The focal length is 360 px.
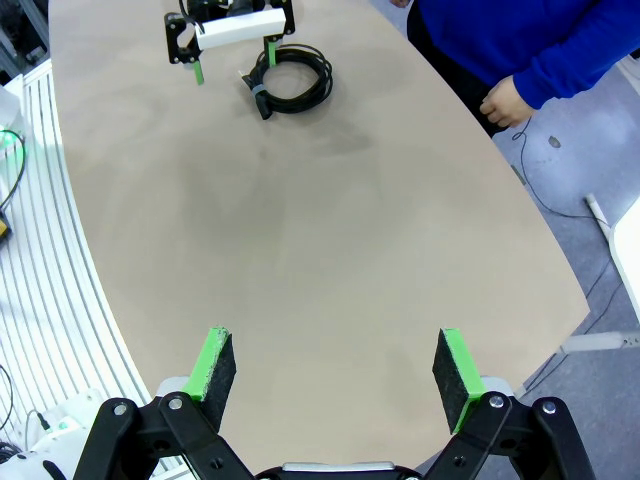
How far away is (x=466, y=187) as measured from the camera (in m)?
0.488

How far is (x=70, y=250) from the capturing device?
552mm

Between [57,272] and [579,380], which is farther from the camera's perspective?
[579,380]

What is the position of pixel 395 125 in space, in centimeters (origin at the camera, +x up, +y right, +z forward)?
(18.2, 10.9, 50.3)

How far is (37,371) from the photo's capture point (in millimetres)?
489

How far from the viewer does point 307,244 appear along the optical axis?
44.5 centimetres

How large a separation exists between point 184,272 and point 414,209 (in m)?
0.308

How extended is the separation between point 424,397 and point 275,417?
0.598 feet

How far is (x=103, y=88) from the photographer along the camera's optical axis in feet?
1.584

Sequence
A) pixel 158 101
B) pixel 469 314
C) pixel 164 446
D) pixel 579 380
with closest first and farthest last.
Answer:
pixel 164 446 < pixel 469 314 < pixel 158 101 < pixel 579 380

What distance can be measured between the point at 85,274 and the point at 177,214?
272 millimetres

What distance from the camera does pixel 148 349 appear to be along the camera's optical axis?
39.4 centimetres

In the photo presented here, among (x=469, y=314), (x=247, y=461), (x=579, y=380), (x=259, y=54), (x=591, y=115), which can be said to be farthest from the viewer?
(x=591, y=115)

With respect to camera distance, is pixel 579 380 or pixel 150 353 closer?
pixel 150 353

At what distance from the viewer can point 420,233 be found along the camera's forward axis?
0.463 metres

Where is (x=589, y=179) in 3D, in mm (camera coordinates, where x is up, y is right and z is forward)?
(392, 1506, 1607)

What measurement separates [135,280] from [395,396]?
0.352 meters

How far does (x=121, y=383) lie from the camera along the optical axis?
0.504 m

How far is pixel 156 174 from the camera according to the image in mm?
452

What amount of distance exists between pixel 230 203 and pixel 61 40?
1.858 ft

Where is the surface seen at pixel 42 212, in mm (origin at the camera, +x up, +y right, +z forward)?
(73, -556, 564)

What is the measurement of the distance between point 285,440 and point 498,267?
359 millimetres

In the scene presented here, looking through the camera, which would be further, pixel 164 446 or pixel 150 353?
pixel 150 353
